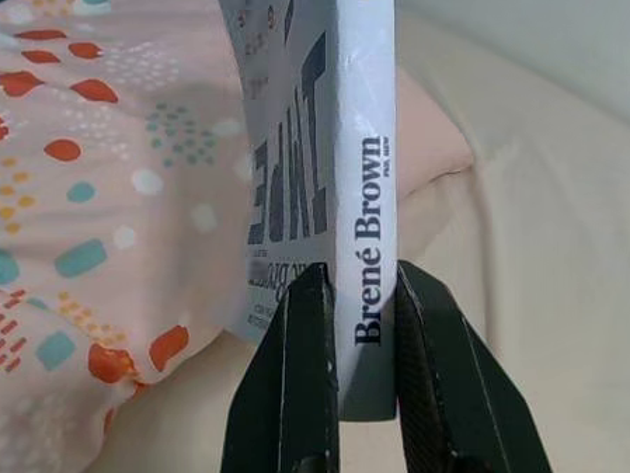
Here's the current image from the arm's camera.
nearer of pixel [452, 438] and pixel [177, 299]: Pixel [452, 438].
pixel [153, 42] z-depth: 456 mm.
viewer distance to pixel [192, 403]: 400 mm.
estimated depth of pixel [538, 13]: 807 mm.
pixel [340, 345] z distance from camera: 95 mm.
lens-to-pixel [194, 70] distance: 446 mm.
dist pixel [194, 70] to pixel [340, 345]: 395 mm.
